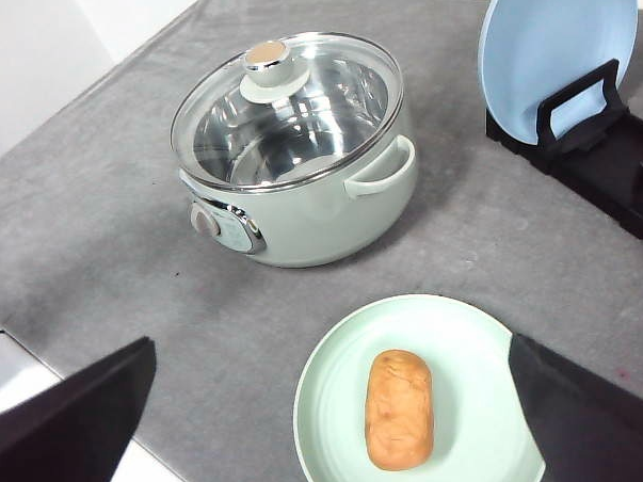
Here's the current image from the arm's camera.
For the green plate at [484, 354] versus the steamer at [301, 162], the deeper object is the steamer.
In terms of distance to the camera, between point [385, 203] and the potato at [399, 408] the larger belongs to point [385, 203].
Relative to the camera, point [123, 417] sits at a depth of ten centimetres.
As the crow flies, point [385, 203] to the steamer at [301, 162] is seventeen centimetres.
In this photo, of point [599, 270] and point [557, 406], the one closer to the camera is point [557, 406].
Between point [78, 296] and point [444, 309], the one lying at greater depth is point [78, 296].
